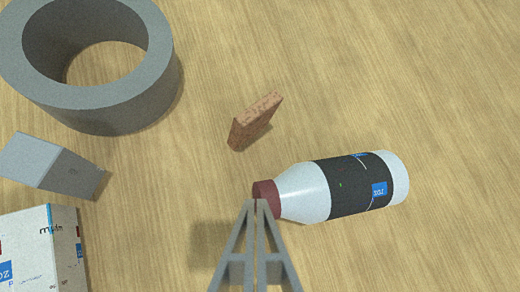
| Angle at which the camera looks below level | 68° |
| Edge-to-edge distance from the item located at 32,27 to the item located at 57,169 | 2 cm |
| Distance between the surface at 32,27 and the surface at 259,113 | 17 cm |
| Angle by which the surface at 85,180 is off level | 90° |
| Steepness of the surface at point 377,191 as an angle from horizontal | 25° |
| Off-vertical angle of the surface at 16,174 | 89° |
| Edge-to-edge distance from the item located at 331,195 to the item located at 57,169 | 11 cm |
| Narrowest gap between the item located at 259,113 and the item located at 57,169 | 10 cm |
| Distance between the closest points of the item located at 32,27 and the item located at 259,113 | 6 cm |
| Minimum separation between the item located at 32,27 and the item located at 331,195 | 10 cm |
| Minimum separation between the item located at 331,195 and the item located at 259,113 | 3 cm |
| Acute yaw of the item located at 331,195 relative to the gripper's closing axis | 12° |
